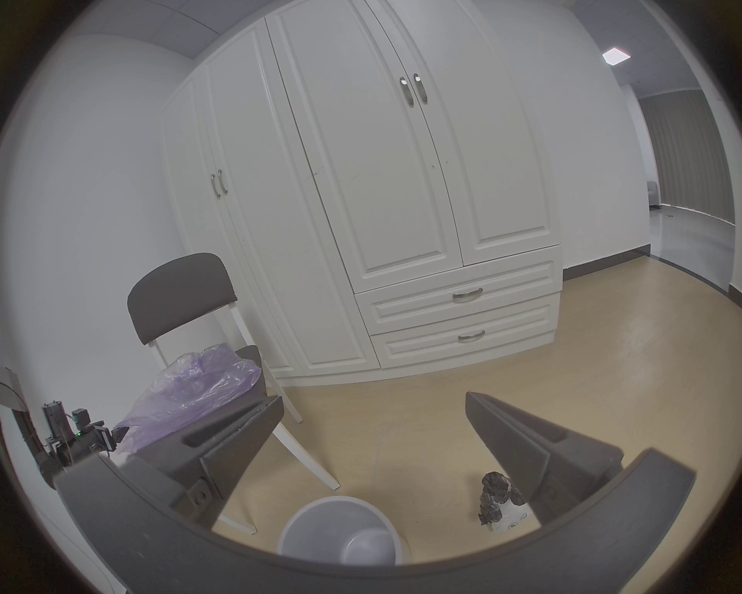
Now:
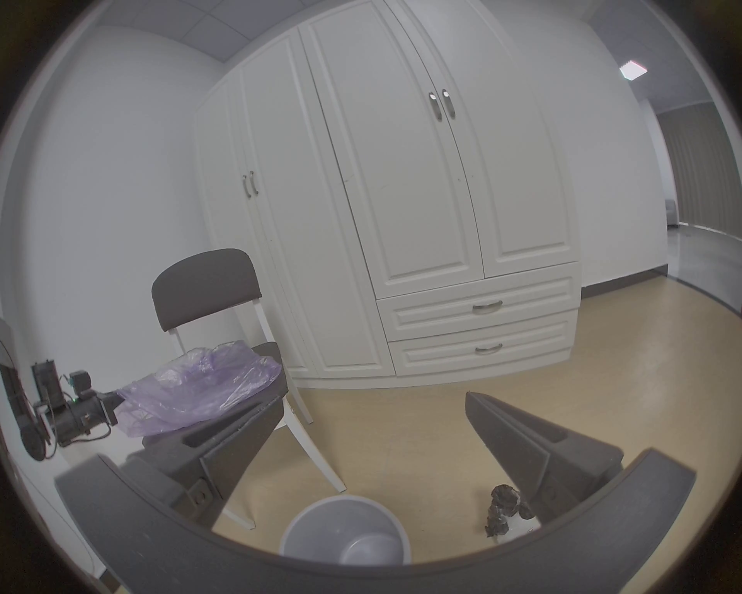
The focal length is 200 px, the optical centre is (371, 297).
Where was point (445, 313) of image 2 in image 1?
[425, 303]
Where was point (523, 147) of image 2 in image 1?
[499, 131]
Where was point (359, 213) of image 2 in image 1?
[331, 206]
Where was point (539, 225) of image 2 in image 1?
[517, 210]
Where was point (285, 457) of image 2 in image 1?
[279, 459]
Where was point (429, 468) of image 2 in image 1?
[419, 459]
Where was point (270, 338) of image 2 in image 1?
[250, 341]
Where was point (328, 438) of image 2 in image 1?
[318, 436]
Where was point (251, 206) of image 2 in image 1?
[221, 206]
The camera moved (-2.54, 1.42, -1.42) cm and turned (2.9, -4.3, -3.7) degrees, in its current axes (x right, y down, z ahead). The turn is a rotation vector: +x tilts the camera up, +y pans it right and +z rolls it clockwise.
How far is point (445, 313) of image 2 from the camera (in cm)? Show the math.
Same point in image 1: (425, 303)
Lens distortion: small
With the camera's turn undone = (425, 303) rotated by (-2.9, 4.3, 3.7) degrees = (441, 317)
Shift in x = 441 − 445 = -4 px, too small to triangulate
Estimated depth ≈ 70.0 cm
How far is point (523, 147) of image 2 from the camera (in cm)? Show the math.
Same point in image 1: (499, 131)
Lens distortion: too large to triangulate
Estimated depth ≈ 45.7 cm
